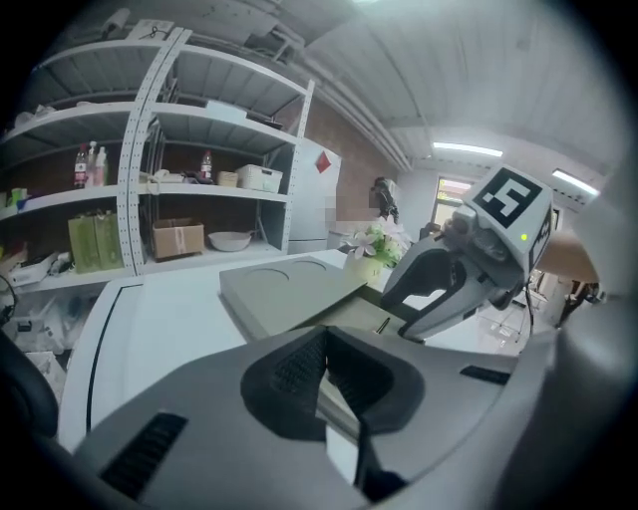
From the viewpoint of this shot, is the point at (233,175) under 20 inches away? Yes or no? no
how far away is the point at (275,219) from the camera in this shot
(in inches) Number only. 47.3
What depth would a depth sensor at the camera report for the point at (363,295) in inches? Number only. 12.5
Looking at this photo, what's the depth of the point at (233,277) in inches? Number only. 9.2
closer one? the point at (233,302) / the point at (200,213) point at (233,302)
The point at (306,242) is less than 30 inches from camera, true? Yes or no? no
